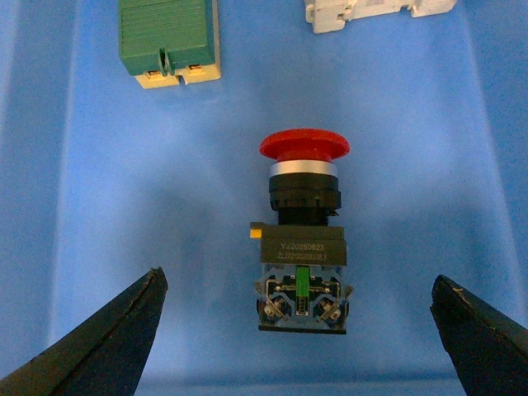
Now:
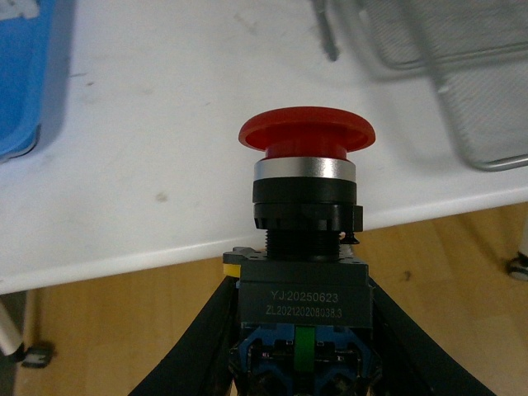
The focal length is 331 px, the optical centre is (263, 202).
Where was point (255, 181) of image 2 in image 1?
moved
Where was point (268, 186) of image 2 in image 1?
moved
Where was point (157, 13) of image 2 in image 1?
out of view
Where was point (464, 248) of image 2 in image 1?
out of view
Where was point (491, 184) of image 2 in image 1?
out of view
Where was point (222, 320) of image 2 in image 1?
on the gripper
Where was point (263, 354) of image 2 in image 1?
moved
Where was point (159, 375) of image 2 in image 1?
on the gripper
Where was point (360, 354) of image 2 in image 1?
on the gripper
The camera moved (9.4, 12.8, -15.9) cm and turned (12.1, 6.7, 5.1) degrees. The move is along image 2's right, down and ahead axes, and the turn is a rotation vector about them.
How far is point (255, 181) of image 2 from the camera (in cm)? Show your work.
Same point in image 1: it moved, so can't triangulate
Depth ≈ 8.6 cm
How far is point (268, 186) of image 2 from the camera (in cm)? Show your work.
Same point in image 1: it moved, so can't triangulate
Depth ≈ 8.1 cm
